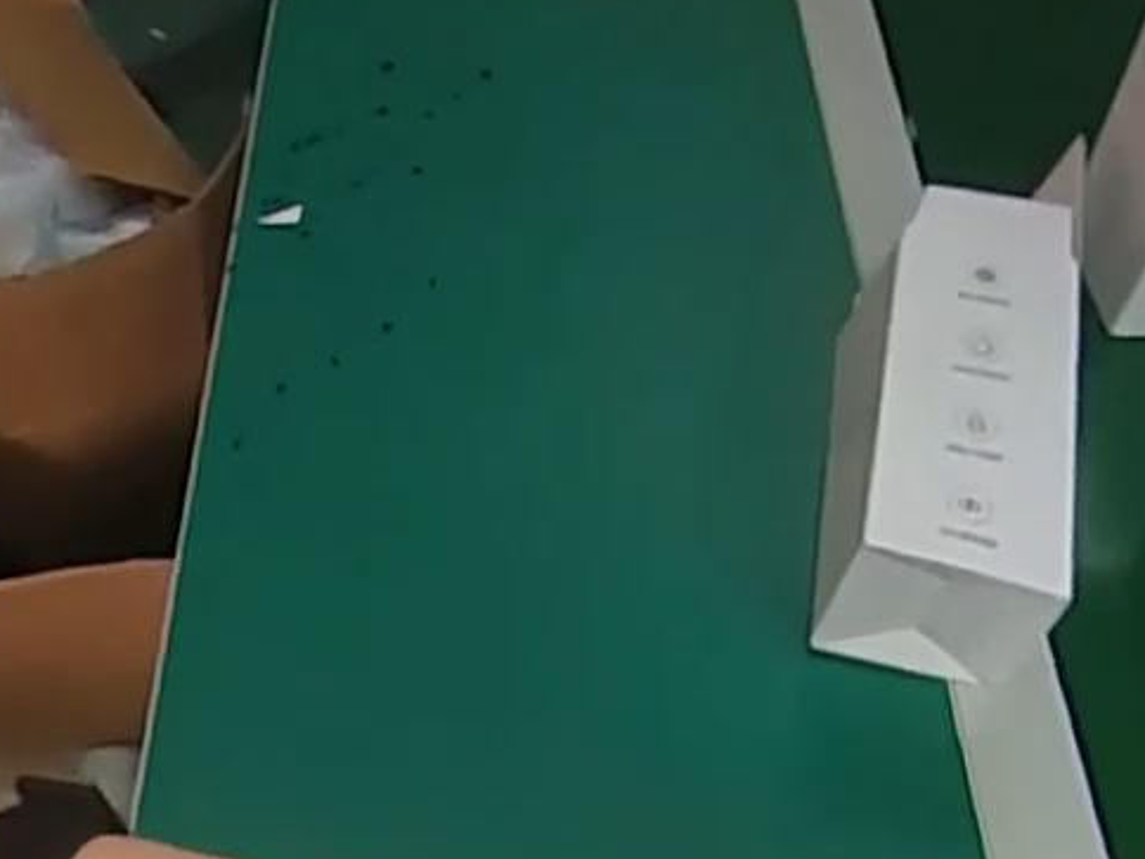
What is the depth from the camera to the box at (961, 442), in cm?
57.2
